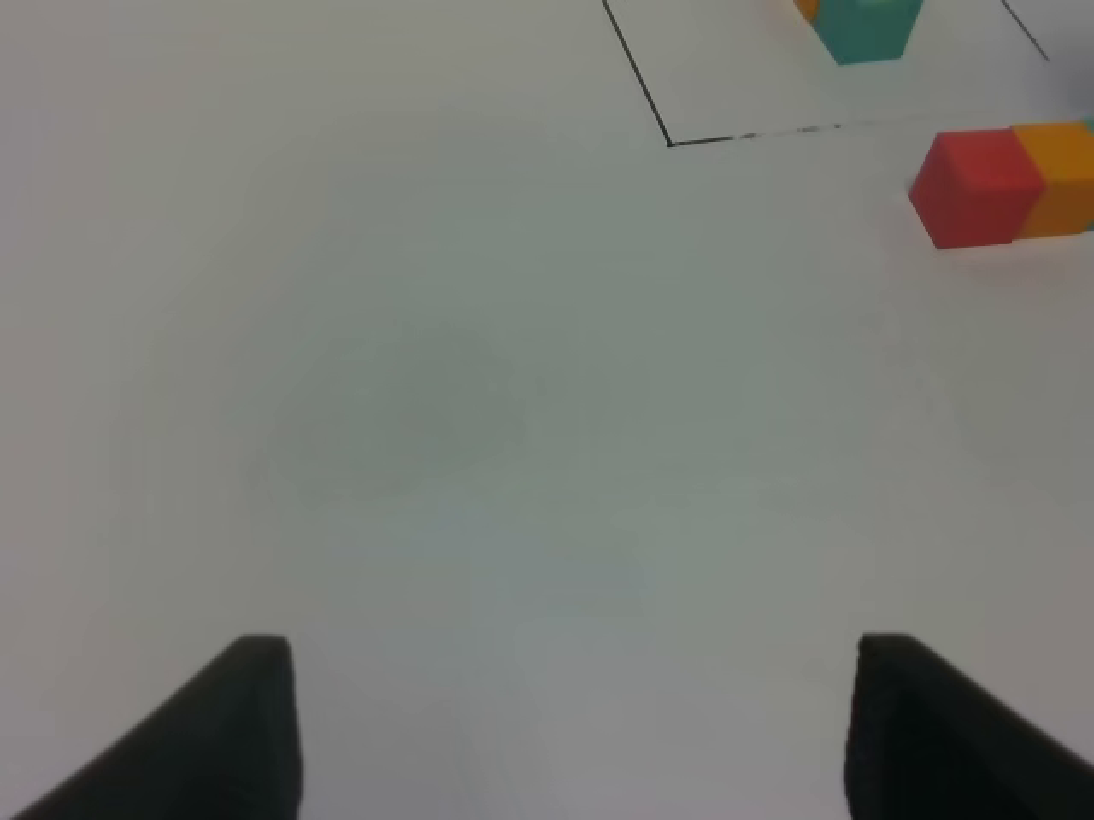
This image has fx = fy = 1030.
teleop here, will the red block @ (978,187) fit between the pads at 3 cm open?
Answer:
no
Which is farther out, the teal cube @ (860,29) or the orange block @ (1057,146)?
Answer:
the teal cube
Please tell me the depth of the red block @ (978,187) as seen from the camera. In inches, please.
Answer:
18.5 in
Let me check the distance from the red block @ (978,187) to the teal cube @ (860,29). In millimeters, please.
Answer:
140 mm
